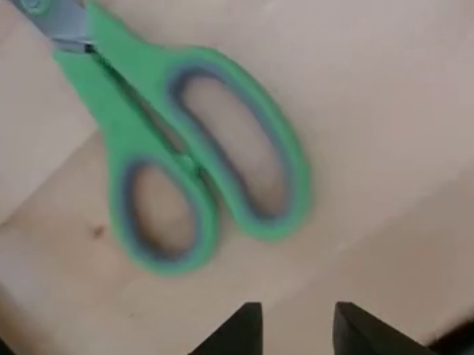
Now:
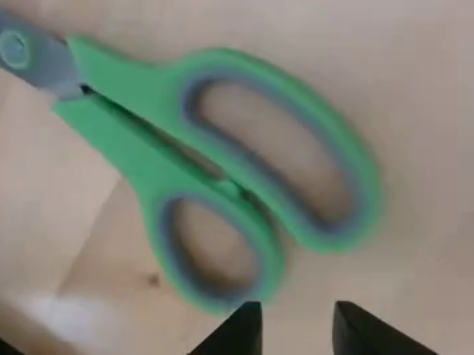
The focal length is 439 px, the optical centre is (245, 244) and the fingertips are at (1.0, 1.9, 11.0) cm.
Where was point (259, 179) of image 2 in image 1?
[216, 163]
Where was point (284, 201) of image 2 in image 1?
[232, 187]
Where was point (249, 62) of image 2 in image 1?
[231, 67]
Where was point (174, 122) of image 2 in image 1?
[159, 97]
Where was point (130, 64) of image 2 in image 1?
[135, 39]
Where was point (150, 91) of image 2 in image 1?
[147, 67]
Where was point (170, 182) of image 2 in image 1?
[140, 145]
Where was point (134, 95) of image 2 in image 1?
[132, 66]
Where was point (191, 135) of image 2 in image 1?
[170, 112]
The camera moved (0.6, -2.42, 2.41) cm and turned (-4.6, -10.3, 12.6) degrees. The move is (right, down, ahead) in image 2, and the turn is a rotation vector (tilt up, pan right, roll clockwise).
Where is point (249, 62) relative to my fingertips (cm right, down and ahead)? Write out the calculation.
Match in image 1: (231, 67)
Lens distortion: small
Corrected for the turn = (231, 67) rotated by (4.6, 10.3, -12.6) degrees = (267, 23)
Parallax in y = 23 - 62 = -39 px
Pixels from centre = 23 - 244 = -221 px
Depth = (focal length * move down - pixels from centre * move ahead) / parallax = (439 * (-2.42) - (-221) * 2.41) / (-39) = (-1062.38 - (-532.61)) / (-39) = -529.77 / (-39) = 13.6 cm
Right of the camera = (x - centre x) * depth / focal length = (249 - 245) * 13.6 / 439 = 0.1 cm
Down from the camera = (y - centre y) * depth / focal length = (62 - 244) * 13.6 / 439 = -5.6 cm
From the fingertips = (right, down, depth) - fingertips = (0.1, -5.6, 13.6) - (1.0, 1.9, 11.0) = (-0.9, -7.5, 2.6) cm
Would the fingertips close on that exact spot? no
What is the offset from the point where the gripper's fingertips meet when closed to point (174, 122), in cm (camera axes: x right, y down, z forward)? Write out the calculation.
Match in image 1: (159, 97)
Lens distortion: small
Corrected for the turn = (159, 97) rotated by (4.6, 10.3, -12.6) degrees = (203, 75)
Parallax in y = 75 - 122 = -47 px
Pixels from centre = 75 - 244 = -169 px
Depth = (focal length * move down - pixels from centre * move ahead) / parallax = (439 * (-2.42) - (-169) * 2.41) / (-47) = (-1062.38 - (-407.29)) / (-47) = -655.09 / (-47) = 13.9 cm
Right of the camera = (x - centre x) * depth / focal length = (174 - 245) * 13.9 / 439 = -2.2 cm
Down from the camera = (y - centre y) * depth / focal length = (122 - 244) * 13.9 / 439 = -3.9 cm
From the fingertips = (right, down, depth) - fingertips = (-2.2, -3.9, 13.9) - (1.0, 1.9, 11.0) = (-3.2, -5.8, 2.9) cm
Would the fingertips close on that exact spot? no
